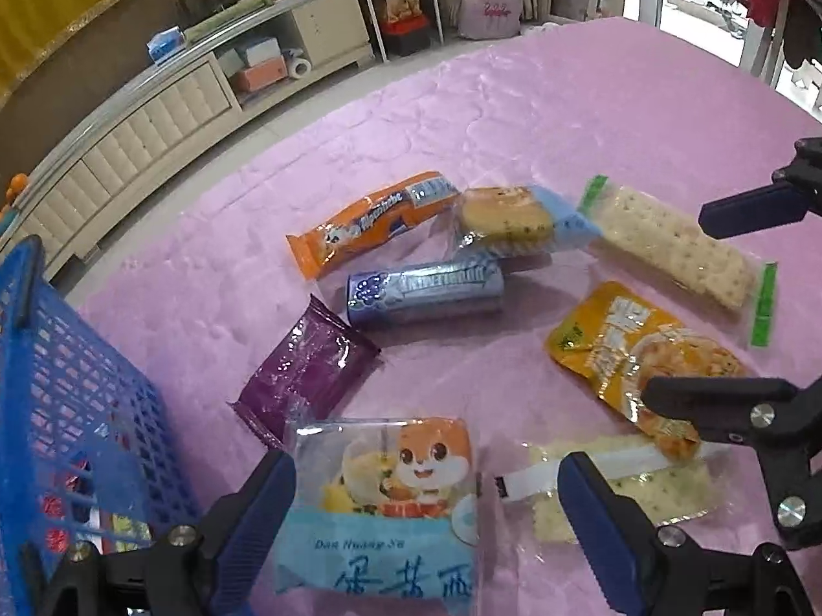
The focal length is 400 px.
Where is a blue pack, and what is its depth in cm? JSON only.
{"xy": [380, 518], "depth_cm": 13.2}
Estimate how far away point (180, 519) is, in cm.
14.6
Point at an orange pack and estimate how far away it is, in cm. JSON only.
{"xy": [391, 211], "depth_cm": 21.9}
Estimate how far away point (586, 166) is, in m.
0.242
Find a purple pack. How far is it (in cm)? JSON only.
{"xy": [322, 354], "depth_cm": 19.8}
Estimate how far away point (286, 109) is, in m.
1.226
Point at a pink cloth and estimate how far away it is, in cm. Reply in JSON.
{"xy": [617, 98], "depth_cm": 28.1}
